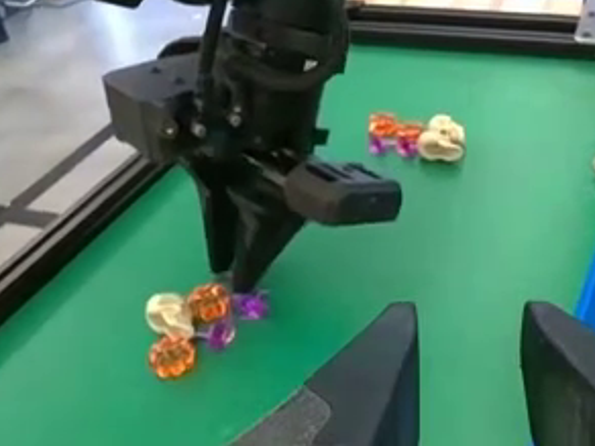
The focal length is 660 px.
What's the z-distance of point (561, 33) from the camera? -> 0.630 meters.
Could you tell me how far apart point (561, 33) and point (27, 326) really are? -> 0.535 meters.
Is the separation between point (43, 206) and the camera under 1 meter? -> No.
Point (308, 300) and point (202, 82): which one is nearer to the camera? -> Point (202, 82).
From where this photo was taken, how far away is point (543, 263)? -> 0.383 meters.
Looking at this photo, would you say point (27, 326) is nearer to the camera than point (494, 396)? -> No.
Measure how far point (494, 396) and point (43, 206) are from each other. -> 2.116 meters.
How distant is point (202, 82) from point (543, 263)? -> 0.220 meters.
